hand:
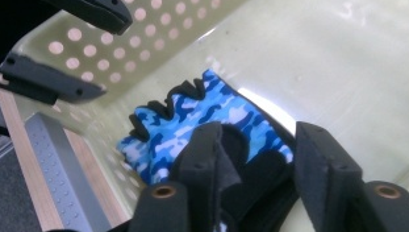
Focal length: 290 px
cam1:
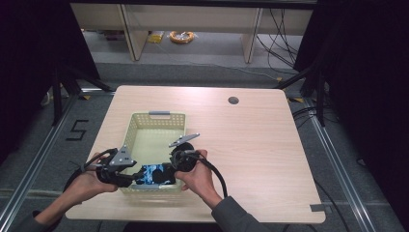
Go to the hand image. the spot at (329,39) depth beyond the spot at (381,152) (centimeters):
5
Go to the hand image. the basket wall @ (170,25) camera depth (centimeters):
24
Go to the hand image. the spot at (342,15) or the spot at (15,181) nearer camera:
spot at (342,15)
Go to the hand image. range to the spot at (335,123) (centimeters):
19
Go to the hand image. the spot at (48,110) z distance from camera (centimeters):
17
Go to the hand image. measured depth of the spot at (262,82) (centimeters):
22
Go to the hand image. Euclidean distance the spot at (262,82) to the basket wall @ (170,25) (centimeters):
9
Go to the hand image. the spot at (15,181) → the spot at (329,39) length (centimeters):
121
